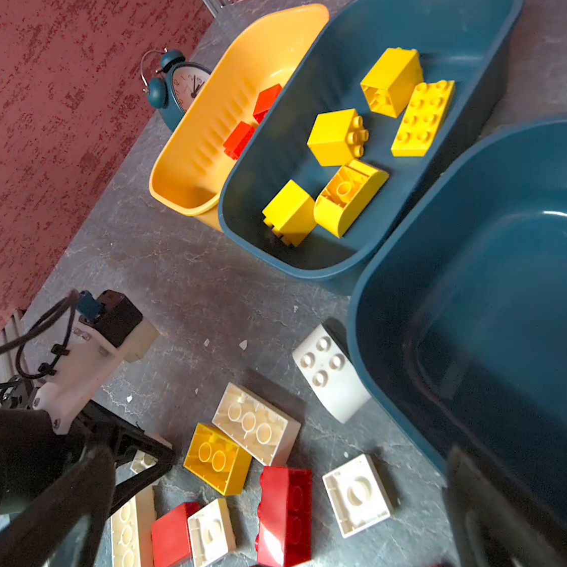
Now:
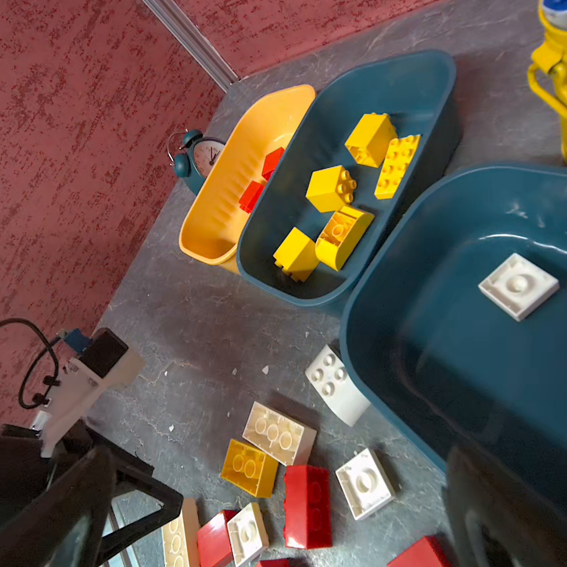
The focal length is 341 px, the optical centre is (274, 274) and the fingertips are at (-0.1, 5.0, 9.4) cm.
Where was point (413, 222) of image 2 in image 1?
[452, 184]
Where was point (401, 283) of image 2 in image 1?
[424, 261]
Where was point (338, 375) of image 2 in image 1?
[334, 364]
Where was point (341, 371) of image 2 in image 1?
[338, 359]
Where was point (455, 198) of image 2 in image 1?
[509, 158]
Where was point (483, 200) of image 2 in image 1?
[542, 164]
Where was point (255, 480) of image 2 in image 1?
[224, 474]
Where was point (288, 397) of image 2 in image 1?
[268, 379]
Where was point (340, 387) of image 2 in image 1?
[335, 378]
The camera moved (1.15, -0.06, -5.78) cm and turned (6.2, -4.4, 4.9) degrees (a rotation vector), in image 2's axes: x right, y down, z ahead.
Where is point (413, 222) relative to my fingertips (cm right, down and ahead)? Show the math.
Match in image 1: (452, 184)
Lens distortion: small
Without the rotation = (452, 184) rotated by (-6.2, 4.4, -4.9) degrees = (475, 203)
Shift in x = 475 - 413 = 62 px
Pixels from centre = 475 - 274 = 201 px
Depth = (focal length * move right - pixels from centre * move ahead) / shift = (341 * 1.15 - 201 * (-5.78)) / 62 = (392.15 - (-1161.78)) / 62 = 1553.93 / 62 = 25.1 cm
Right of the camera ≈ 10.2 cm
Down from the camera ≈ -3.6 cm
Offset = (right, down, depth) - fingertips = (10.2, -3.6, 25.1) - (-0.1, 5.0, 9.4) = (10.3, -8.6, 15.7) cm
Between the fingers? no
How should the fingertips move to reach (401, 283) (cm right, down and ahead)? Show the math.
Match in image 1: (424, 261)
Lens distortion: small
Without the rotation = (424, 261) rotated by (-6.2, 4.4, -4.9) degrees = (456, 284)
Shift in x = 456 - 401 = 55 px
Pixels from centre = 456 - 274 = 182 px
Depth = (focal length * move right - pixels from centre * move ahead) / shift = (341 * 1.15 - 182 * (-5.78)) / 55 = (392.15 - (-1051.96)) / 55 = 1444.11 / 55 = 26.3 cm
Right of the camera = (x - centre x) * depth / focal length = (401 - 274) * 26.3 / 341 = 9.8 cm
Down from the camera = (y - centre y) * depth / focal length = (283 - 274) * 26.3 / 341 = 0.7 cm
Offset = (right, down, depth) - fingertips = (9.8, 0.7, 26.3) - (-0.1, 5.0, 9.4) = (9.9, -4.3, 16.9) cm
Between the fingers? no
